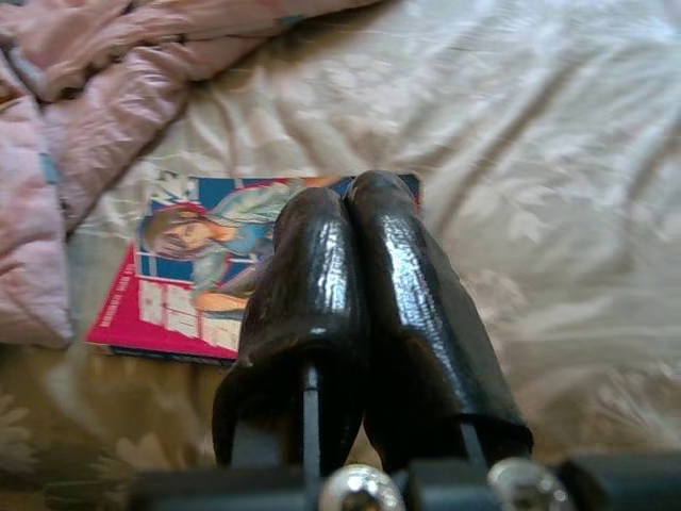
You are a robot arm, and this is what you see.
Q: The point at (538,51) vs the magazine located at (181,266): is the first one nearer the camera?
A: No.
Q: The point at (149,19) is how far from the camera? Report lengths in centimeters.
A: 40.6
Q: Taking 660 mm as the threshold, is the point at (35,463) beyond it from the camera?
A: No.
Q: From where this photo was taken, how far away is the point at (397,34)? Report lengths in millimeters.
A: 494
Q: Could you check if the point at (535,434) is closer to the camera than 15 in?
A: Yes.
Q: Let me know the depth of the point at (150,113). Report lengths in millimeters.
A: 390
